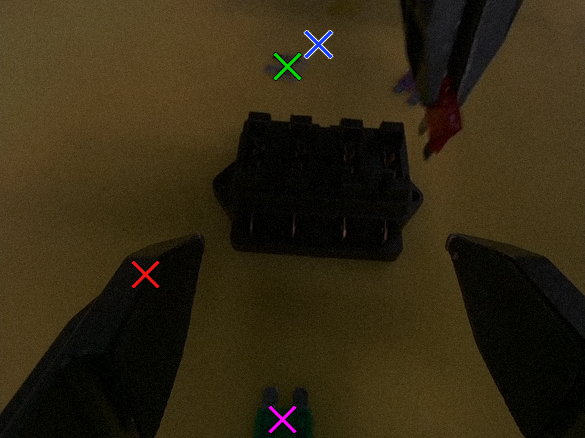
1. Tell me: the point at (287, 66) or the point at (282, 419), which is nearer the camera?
point at (282, 419)
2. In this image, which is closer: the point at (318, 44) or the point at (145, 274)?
point at (145, 274)
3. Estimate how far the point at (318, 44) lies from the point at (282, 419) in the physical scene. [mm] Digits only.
179
